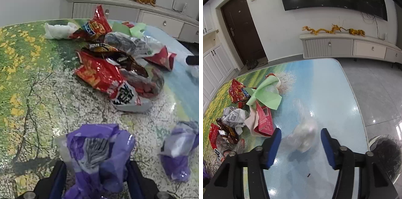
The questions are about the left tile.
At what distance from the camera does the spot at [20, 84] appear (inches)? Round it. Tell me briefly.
The camera is separated from the spot at [20, 84] by 8 inches.
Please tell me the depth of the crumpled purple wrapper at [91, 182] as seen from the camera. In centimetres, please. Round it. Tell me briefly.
From the viewpoint of this photo, the crumpled purple wrapper at [91, 182] is 9 centimetres away.
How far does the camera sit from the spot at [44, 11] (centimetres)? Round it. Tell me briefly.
In camera coordinates, the spot at [44, 11] has a depth of 127 centimetres.
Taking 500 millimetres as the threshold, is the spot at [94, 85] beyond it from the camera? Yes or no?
no
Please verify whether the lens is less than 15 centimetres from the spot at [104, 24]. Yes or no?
no
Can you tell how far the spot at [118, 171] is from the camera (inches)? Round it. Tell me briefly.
The depth of the spot at [118, 171] is 3 inches.
